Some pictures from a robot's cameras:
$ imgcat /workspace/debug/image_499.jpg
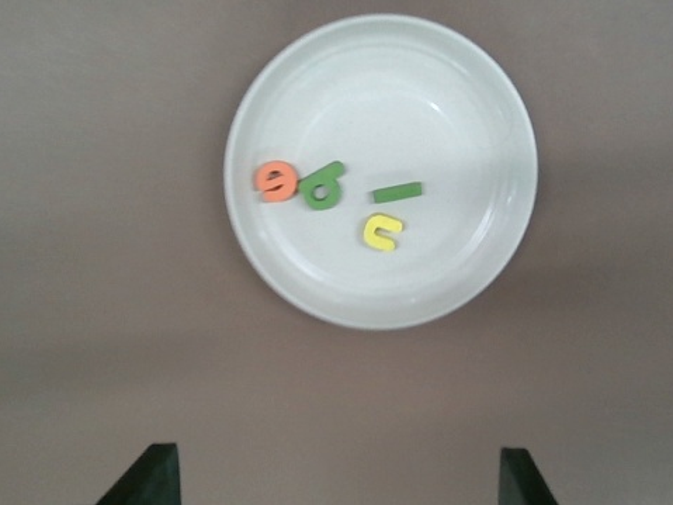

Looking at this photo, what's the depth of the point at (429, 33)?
The point at (429, 33) has a depth from the camera of 33.3 cm.
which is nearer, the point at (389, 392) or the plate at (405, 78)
Comparing the point at (389, 392) and the plate at (405, 78), the smaller distance from the camera belongs to the plate at (405, 78).
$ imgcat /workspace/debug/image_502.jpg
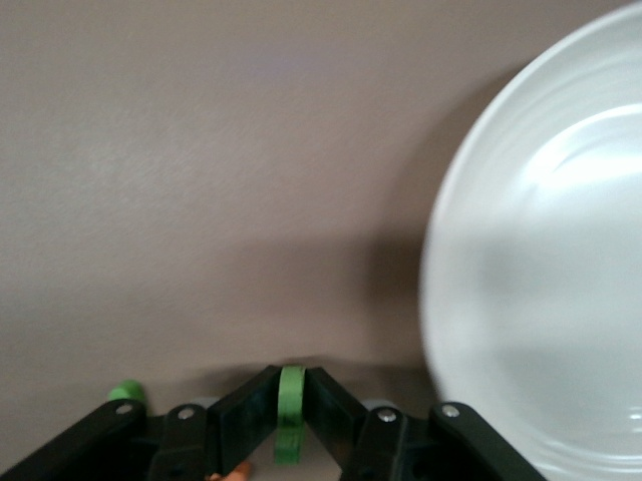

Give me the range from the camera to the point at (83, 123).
From the lens, the point at (83, 123) is about 15.3 cm away.
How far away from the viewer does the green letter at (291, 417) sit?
The camera's distance to the green letter at (291, 417) comes out to 13.6 cm.
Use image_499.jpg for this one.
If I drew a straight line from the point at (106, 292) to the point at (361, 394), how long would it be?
The straight-line distance between the point at (106, 292) and the point at (361, 394) is 19.9 cm.
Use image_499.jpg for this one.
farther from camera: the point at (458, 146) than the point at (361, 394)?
no
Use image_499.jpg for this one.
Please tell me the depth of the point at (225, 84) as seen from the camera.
The camera is separated from the point at (225, 84) by 35.4 cm.
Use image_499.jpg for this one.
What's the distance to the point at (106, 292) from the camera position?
Along the camera's viewing axis, the point at (106, 292) is 39.1 cm out.
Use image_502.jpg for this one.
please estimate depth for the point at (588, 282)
The range from the camera to the point at (588, 282) is 15.6 cm.
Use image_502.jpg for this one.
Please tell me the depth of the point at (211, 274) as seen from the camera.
From the lens, the point at (211, 274) is about 15.8 cm away.
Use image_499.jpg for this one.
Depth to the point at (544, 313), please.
The distance between the lens and the point at (544, 313) is 40.2 cm.
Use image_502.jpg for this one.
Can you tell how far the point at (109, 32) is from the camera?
The depth at the point at (109, 32) is 15.1 cm.
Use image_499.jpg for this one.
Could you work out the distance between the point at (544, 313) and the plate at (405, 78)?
The point at (544, 313) and the plate at (405, 78) are 20.2 cm apart.
